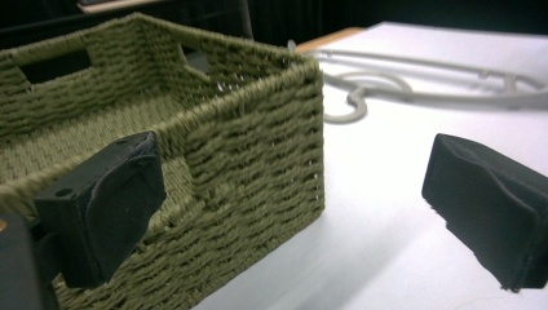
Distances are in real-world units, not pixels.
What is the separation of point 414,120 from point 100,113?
432 mm

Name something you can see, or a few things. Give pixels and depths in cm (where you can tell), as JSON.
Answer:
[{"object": "hanger", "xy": [402, 91]}, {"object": "basket", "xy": [247, 147], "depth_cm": 14.9}]

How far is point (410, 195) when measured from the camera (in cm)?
22.7

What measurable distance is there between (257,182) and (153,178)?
8.6 centimetres

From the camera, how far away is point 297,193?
19.2 centimetres

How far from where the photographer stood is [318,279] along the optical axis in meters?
0.177

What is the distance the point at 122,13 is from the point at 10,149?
81.9cm

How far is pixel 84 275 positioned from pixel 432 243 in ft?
0.655

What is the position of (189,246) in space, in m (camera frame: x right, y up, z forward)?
(-0.046, -0.049, 0.152)

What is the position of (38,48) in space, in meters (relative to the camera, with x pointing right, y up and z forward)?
(-0.308, 0.140, 0.364)

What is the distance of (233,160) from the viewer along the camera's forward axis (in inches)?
5.77

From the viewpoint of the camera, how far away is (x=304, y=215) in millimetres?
204

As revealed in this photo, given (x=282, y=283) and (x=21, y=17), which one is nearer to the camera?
(x=282, y=283)

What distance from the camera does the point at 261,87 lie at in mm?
134

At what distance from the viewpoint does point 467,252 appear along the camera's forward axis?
7.16 inches

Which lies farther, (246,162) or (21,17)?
(21,17)

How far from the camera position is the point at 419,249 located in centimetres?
18.7

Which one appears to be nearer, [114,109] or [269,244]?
[269,244]
